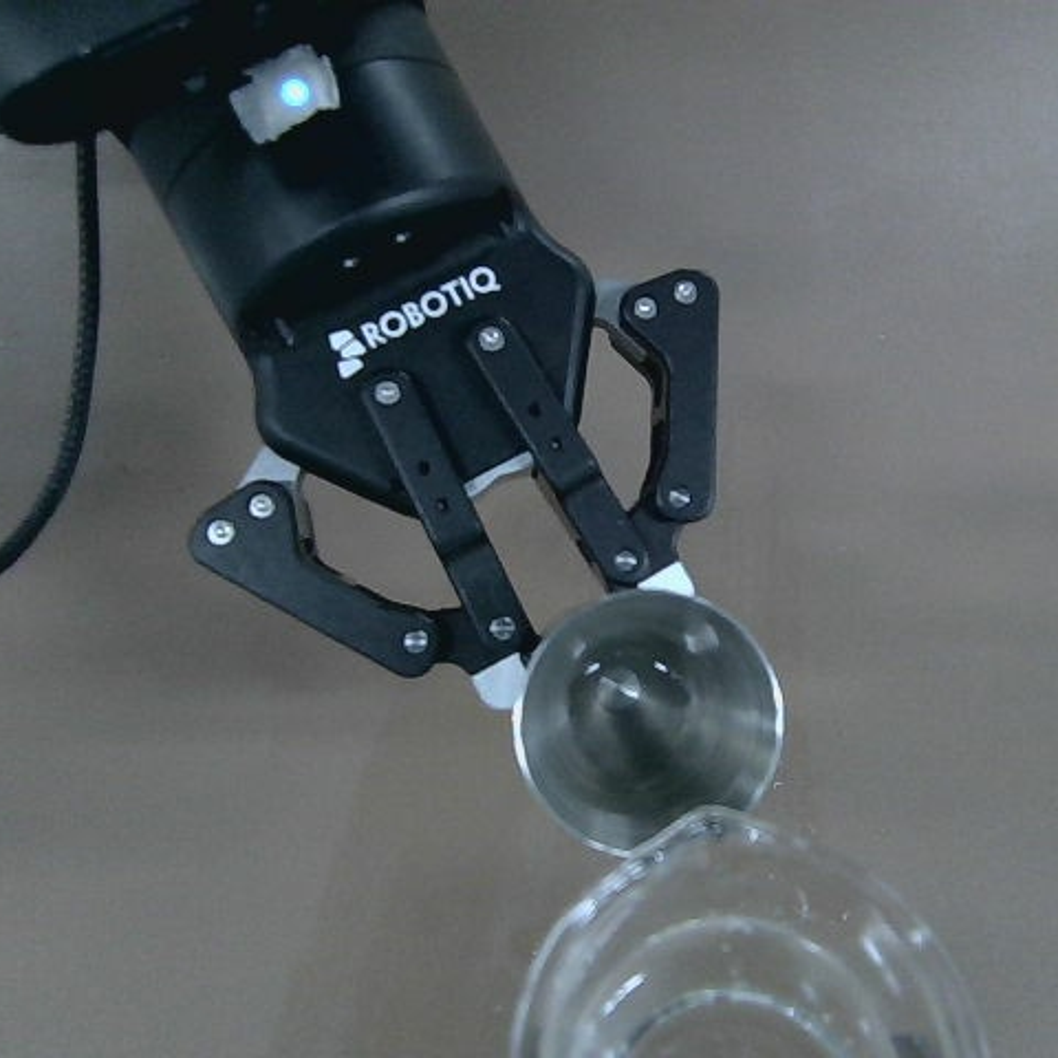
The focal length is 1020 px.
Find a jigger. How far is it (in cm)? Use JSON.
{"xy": [646, 717], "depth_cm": 20.7}
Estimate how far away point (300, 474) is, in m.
0.236
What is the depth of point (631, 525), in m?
0.233
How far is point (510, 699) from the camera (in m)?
0.230
